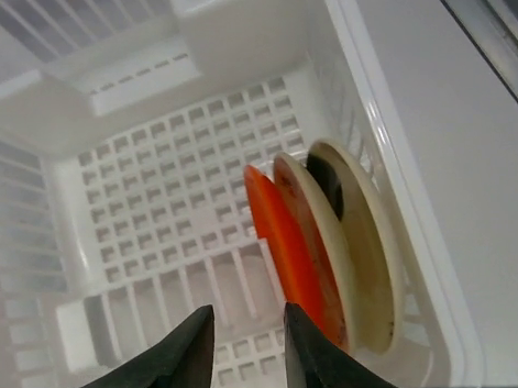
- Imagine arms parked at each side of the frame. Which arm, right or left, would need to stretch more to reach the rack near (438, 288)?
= left
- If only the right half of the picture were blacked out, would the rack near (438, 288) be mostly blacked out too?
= yes
